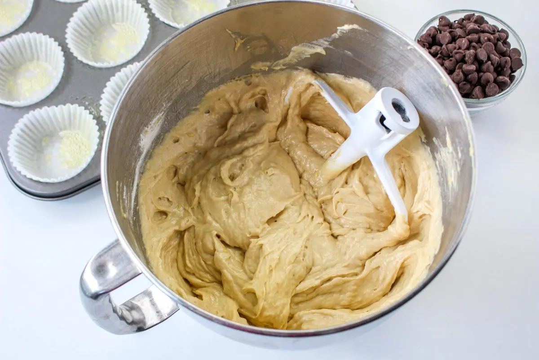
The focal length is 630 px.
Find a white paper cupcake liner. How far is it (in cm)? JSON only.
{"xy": [54, 143], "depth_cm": 49.7}
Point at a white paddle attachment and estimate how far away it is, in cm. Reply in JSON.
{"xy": [372, 136], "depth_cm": 39.2}
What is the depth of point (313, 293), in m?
0.411
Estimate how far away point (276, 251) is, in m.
0.415
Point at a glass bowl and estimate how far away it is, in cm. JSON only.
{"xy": [511, 38], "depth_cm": 50.4}
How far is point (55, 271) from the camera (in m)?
0.466
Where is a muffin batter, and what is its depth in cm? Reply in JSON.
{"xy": [285, 208], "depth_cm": 43.8}
